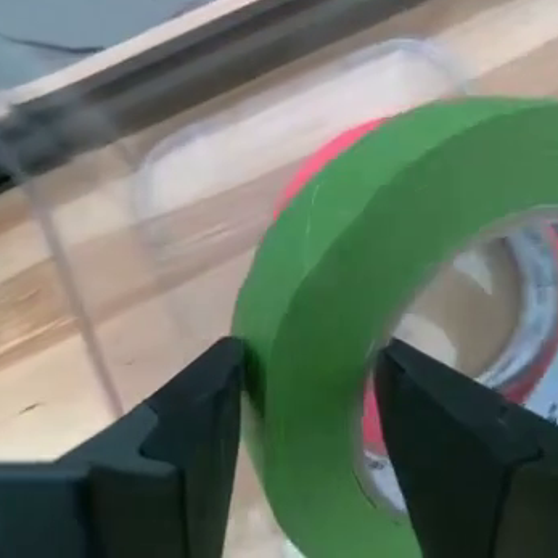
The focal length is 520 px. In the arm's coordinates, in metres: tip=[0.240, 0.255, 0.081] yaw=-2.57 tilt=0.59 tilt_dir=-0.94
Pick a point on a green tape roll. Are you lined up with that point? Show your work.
Green tape roll: pixel (473, 161)
Spot straight below the gripper: (312, 364)
Gap right in the image ≈ 0.027 m
Gap up in the image ≈ 0.033 m
Image right, in the arm's axes = (cos(yaw), sin(yaw)) = (cos(-2.57), sin(-2.57)) = (-0.841, -0.541)
Image up, in the arm's axes = (-sin(yaw), cos(yaw)) = (0.541, -0.841)
Move = gap right * image right + gap up * image up = 0.027 * (-0.841, -0.541) + 0.033 * (0.541, -0.841) = (-0.005, -0.042) m
New position = tip + move = (0.240, 0.255) + (-0.005, -0.042) = (0.235, 0.213) m
Length of the move = sqrt((-0.005)^2 + (-0.042)^2) = 0.042 m
Lined up (within 0.02 m)? 0.042 >= 0.02, so no
